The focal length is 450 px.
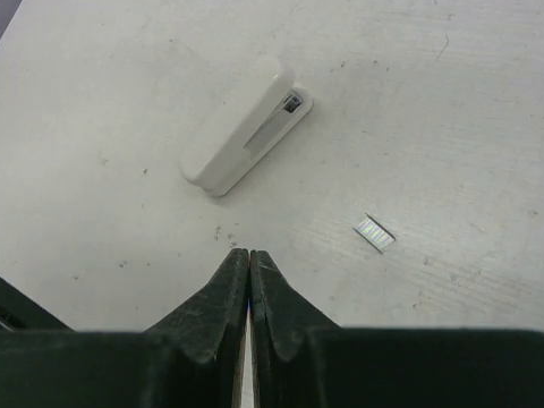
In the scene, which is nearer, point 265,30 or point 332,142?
point 332,142

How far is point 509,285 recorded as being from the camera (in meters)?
0.241

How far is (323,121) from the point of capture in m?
0.321

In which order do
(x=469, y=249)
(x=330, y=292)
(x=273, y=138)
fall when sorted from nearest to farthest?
1. (x=469, y=249)
2. (x=330, y=292)
3. (x=273, y=138)

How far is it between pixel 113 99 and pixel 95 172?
7.7 cm

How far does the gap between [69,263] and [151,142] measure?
127 millimetres

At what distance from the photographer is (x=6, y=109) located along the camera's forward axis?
19.68 inches

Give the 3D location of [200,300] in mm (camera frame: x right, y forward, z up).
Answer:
(-16, 96, -21)

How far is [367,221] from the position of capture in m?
0.284

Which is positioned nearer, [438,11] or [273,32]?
[438,11]

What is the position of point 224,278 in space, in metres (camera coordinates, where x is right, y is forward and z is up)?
(-0.012, 0.113, -0.019)

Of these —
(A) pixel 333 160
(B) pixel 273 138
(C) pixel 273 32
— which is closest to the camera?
(A) pixel 333 160

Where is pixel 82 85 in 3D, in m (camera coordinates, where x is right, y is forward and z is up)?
(-0.197, 0.454, 0.123)

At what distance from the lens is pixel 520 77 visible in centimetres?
27.4

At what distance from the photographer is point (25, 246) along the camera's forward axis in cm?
41.1

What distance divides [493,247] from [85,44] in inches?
17.39

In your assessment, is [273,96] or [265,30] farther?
[265,30]

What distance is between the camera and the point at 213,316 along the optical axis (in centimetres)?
8.8

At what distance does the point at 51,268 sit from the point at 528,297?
0.362 m

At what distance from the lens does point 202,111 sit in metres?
0.372

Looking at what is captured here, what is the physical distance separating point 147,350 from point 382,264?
249mm

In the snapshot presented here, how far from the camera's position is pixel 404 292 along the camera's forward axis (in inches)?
10.28

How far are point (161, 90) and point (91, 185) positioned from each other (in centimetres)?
10.8
